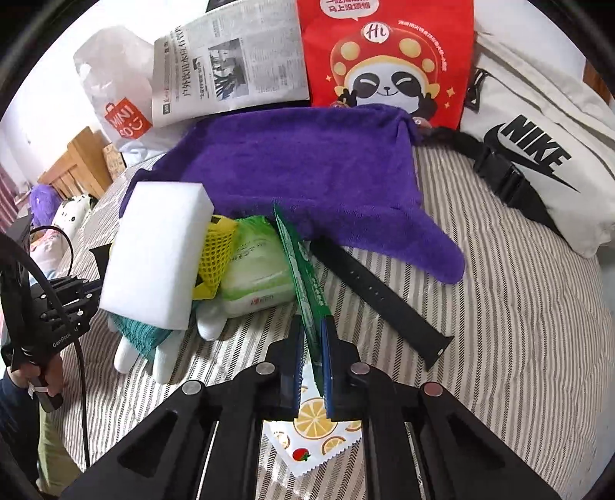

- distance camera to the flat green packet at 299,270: 141 millimeters
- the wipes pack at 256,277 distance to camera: 154 millimeters
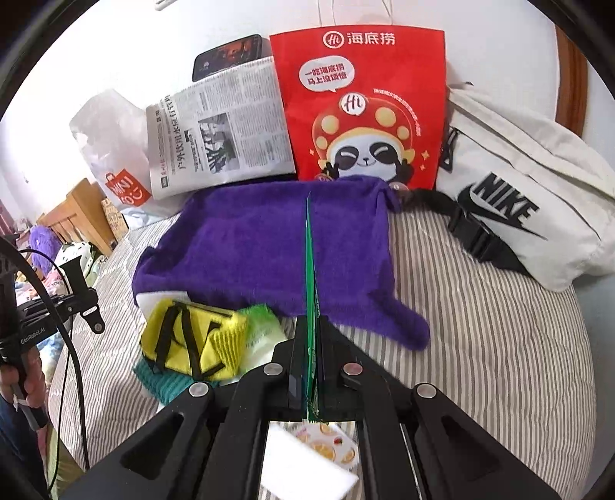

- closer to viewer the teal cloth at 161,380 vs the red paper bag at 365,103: the teal cloth
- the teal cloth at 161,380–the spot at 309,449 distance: 150 millimeters
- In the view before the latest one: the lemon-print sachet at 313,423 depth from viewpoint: 122 millimeters
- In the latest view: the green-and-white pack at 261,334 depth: 206 millimeters
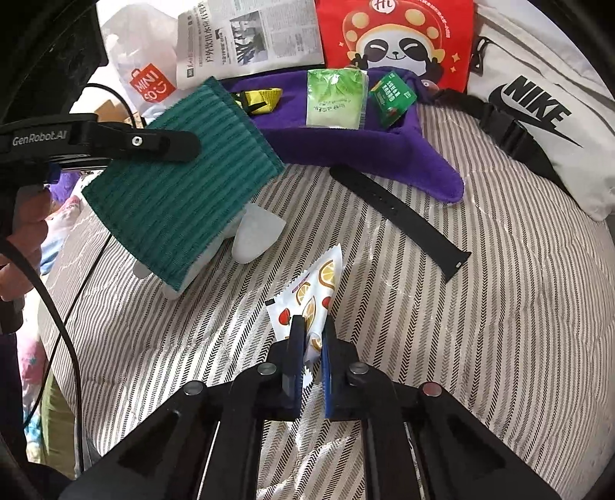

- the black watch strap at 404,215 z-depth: 163 millimeters
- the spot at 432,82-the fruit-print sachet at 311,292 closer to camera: the fruit-print sachet at 311,292
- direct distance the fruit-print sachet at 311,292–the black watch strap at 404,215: 94 millimeters
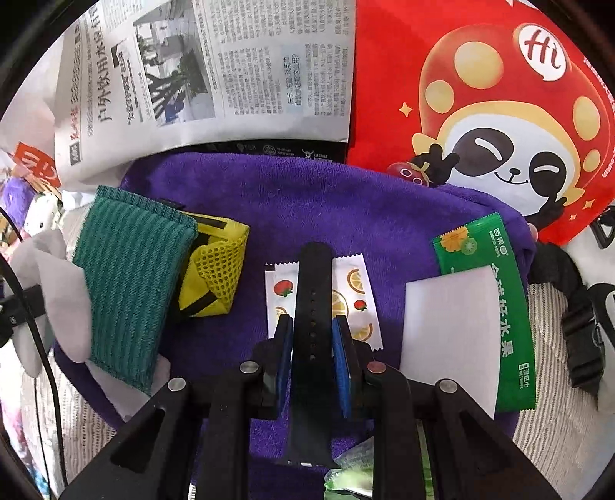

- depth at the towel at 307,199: 161 millimeters
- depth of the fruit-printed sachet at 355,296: 140 millimeters
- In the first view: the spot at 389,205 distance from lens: 173 millimeters
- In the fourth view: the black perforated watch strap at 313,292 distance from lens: 136 millimeters
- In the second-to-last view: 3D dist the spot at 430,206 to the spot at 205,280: 183 millimeters
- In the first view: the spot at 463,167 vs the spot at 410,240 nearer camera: the spot at 410,240
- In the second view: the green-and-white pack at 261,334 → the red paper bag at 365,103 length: 308 millimeters
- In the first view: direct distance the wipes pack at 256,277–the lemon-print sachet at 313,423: 102 millimeters
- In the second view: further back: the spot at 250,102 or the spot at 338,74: the spot at 250,102
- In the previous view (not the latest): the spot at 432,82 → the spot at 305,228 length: 313 millimeters
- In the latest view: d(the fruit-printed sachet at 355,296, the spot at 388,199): 67 millimeters
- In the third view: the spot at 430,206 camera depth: 166 millimeters
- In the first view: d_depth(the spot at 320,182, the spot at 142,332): 111 millimeters
